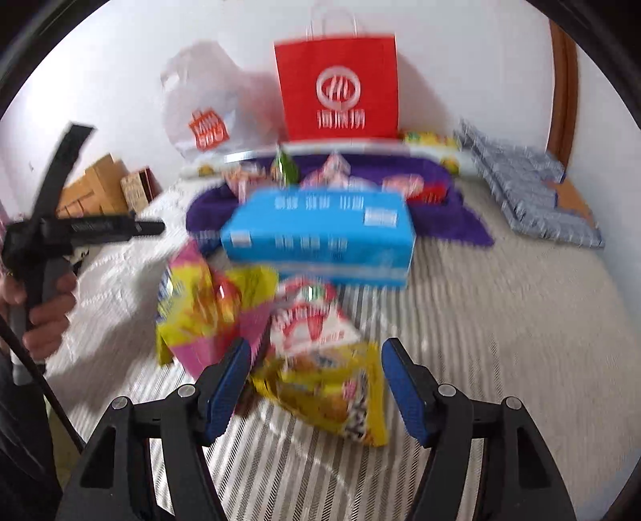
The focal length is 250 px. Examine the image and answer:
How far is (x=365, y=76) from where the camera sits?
327mm

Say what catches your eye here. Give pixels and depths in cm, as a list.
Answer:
- yellow-pink packet [192, 309]: 14.0 cm
- yellow packet [333, 393]: 13.4 cm
- red-and-white packet [309, 321]: 17.2 cm

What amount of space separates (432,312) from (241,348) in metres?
0.15

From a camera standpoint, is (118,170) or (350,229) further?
(118,170)

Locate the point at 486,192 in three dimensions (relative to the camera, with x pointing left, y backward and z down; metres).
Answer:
(-0.295, -0.335, -0.149)

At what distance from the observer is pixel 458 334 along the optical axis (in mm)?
169

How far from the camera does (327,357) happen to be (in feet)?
0.50

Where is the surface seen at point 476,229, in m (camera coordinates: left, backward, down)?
(-0.184, -0.235, -0.057)

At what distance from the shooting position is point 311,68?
33.4 centimetres

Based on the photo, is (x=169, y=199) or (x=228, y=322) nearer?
(x=228, y=322)

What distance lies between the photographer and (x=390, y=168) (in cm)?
38.2

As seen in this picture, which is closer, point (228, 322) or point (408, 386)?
point (408, 386)

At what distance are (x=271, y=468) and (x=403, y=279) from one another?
171mm

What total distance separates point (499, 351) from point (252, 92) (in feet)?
1.94

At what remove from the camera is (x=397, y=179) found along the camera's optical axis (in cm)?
30.6

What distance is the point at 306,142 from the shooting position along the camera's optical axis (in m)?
0.41

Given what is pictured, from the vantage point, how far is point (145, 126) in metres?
0.54

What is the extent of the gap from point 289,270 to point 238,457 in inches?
5.95
